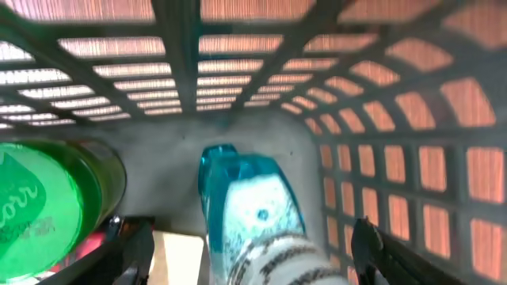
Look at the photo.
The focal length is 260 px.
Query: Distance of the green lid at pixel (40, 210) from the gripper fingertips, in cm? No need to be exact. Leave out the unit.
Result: 10
